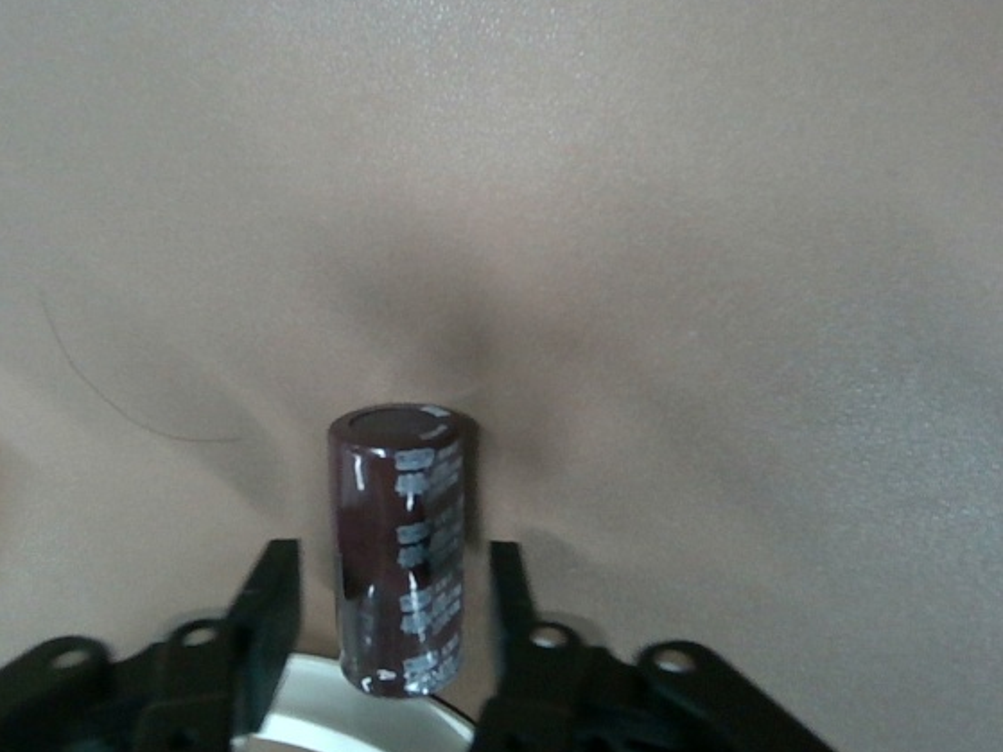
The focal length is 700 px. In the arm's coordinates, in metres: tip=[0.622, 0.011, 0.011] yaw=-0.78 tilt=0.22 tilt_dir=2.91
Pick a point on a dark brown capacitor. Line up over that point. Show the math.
Dark brown capacitor: at (404, 530)
Where the gripper would land: (390, 602)
Error right in the picture ≈ 0.007 m
Error up in the picture ≈ 0.025 m
Picture right, in the arm's axes = (cos(yaw), sin(yaw)) = (cos(-0.78), sin(-0.78)) = (0.711, -0.703)
Picture up, in the arm's axes = (-sin(yaw), cos(yaw)) = (0.703, 0.711)
Move = error right * picture right + error up * picture up = 0.007 * (0.711, -0.703) + 0.025 * (0.703, 0.711) = (0.023, 0.013) m
Goal = tip + move = (0.622, 0.011) + (0.023, 0.013) = (0.645, 0.024) m
Length of the move = sqrt(0.023^2 + 0.013^2) = 0.026 m
Lined up before moving (within 0.02 m)? 0.026 >= 0.02, so no
